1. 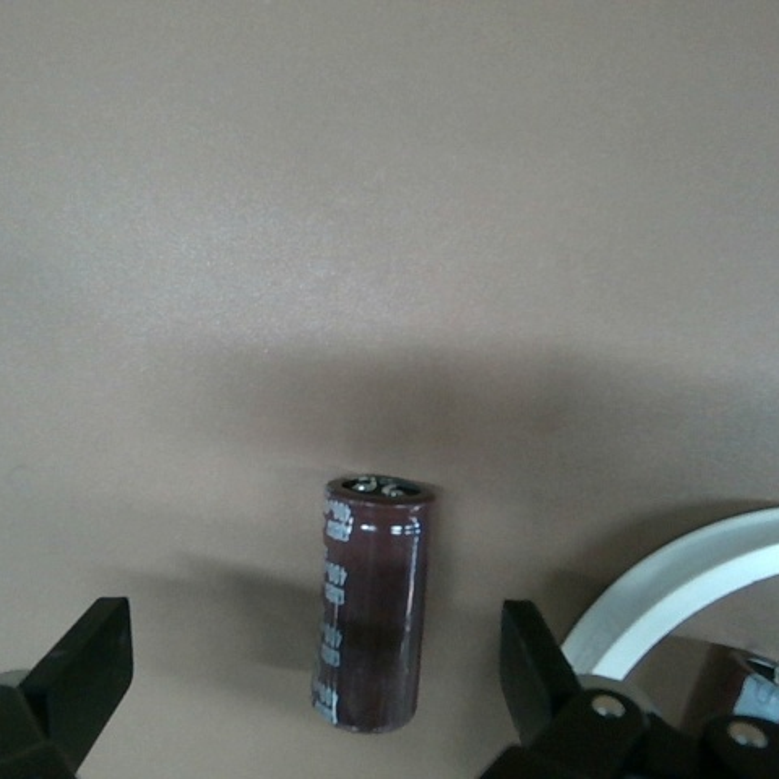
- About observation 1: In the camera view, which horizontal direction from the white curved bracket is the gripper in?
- Left.
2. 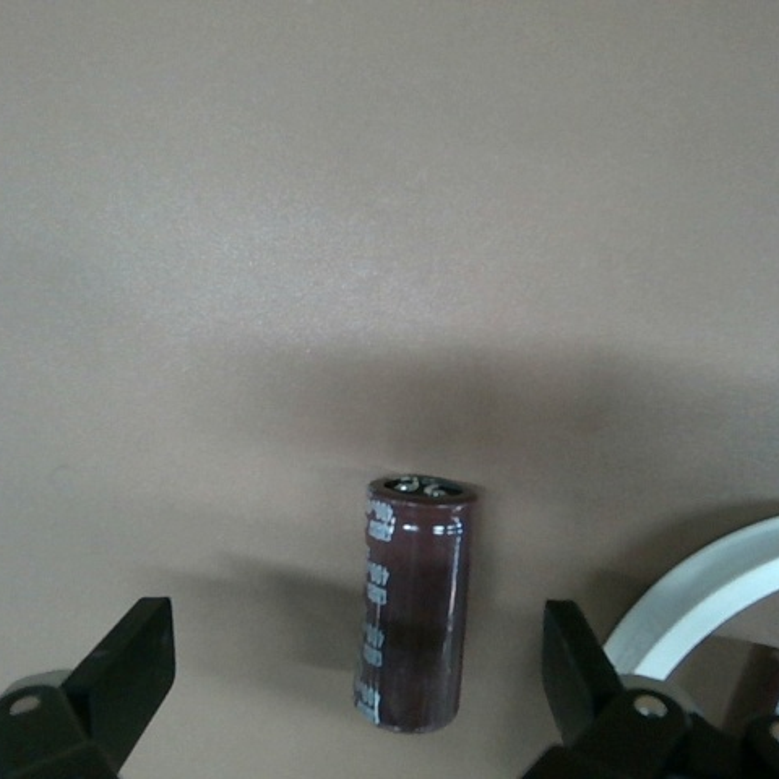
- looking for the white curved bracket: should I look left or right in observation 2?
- Right.
